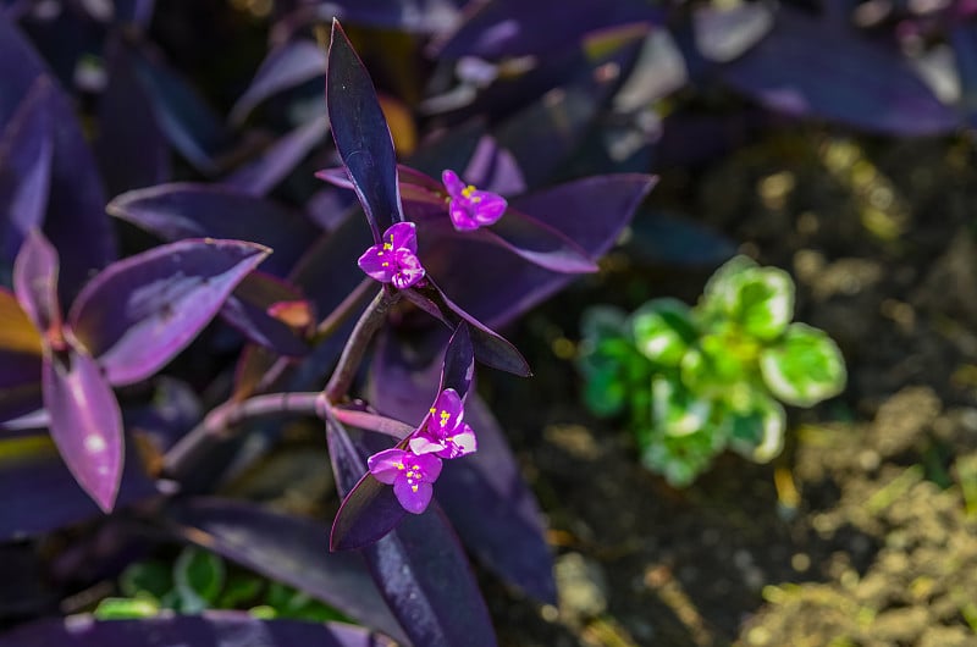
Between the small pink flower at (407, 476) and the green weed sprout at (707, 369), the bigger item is the green weed sprout.
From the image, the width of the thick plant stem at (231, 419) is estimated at 0.8 cm.
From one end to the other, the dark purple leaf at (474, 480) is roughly 11.2 cm.
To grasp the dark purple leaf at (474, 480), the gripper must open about 3.1 cm.
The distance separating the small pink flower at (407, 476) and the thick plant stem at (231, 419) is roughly 12.1 cm.
